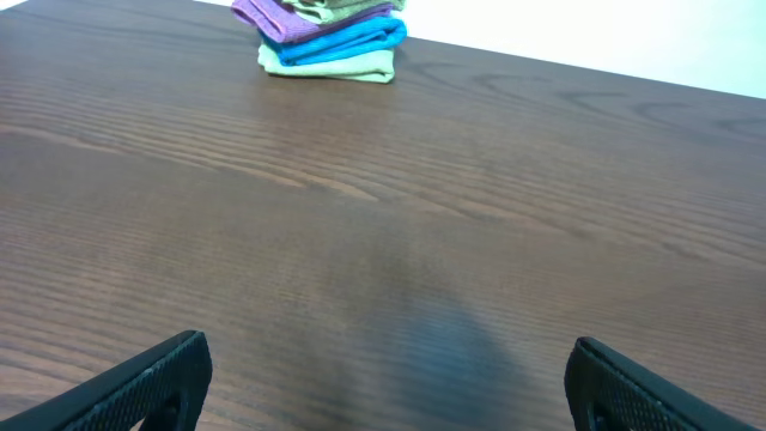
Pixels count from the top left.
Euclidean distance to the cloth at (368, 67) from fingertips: 40.5 cm
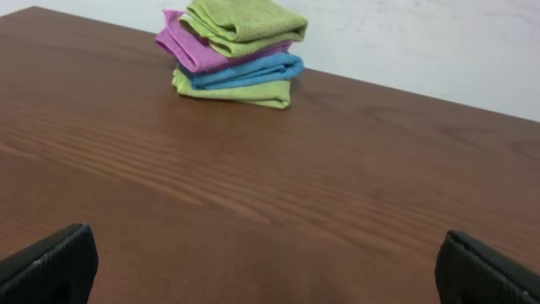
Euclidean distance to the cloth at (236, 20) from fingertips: 39.7 cm
